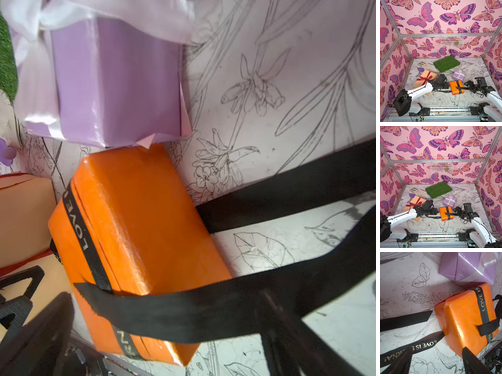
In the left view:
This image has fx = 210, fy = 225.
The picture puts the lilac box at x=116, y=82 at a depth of 119 millimetres.
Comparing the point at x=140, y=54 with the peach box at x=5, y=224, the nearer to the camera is the point at x=140, y=54.
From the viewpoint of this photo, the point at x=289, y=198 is 146 millimetres away.
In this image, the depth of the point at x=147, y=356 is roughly 140 millimetres.
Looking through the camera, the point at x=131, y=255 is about 130 millimetres away.
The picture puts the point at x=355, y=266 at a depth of 131 millimetres.
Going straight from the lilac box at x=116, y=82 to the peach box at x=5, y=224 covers 342 millimetres.
